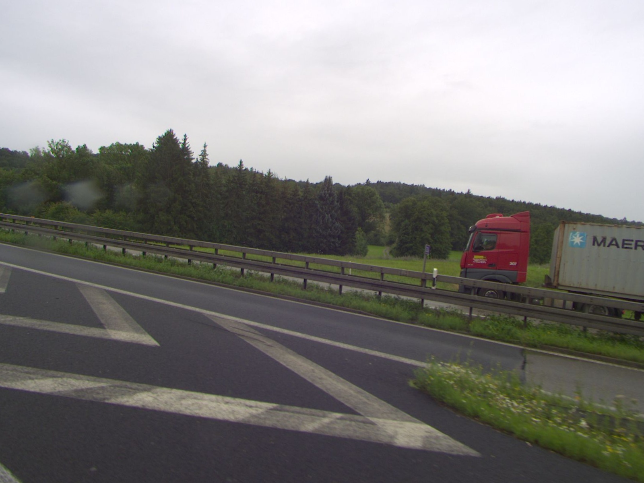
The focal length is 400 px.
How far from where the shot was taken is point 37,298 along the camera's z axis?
23.8 ft

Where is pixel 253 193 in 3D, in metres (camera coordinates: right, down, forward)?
(-12.95, -8.69, 75.20)

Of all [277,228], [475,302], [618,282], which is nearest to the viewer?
[475,302]

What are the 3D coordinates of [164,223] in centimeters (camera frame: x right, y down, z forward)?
(-2716, -291, 6828)

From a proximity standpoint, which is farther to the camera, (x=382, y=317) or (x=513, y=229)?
(x=513, y=229)

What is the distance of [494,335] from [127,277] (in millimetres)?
10463

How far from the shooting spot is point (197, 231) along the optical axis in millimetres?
71632

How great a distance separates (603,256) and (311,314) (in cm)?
1212

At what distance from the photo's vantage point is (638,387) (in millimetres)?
6495

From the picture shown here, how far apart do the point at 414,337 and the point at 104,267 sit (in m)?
11.1

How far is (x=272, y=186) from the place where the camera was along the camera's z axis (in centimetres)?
7826

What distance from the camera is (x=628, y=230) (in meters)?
14.6

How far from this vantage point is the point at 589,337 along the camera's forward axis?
31.3 feet

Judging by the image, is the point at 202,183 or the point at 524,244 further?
the point at 202,183

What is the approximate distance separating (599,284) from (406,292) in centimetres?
865

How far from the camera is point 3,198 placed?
79264 mm

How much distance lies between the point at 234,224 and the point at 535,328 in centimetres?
7153

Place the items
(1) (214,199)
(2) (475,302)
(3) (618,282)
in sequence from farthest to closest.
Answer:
1. (1) (214,199)
2. (3) (618,282)
3. (2) (475,302)

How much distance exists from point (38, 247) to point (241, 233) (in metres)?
57.0

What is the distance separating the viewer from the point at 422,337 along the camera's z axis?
27.3 feet

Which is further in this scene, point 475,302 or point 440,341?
point 475,302

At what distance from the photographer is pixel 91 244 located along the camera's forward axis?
18.0m

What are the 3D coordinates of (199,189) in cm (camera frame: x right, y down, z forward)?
(-2250, -906, 7269)
